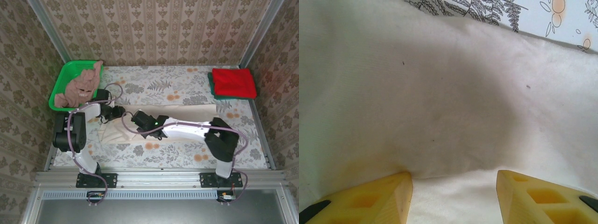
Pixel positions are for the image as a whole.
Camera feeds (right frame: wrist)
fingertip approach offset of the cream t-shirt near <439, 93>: 0.022 m
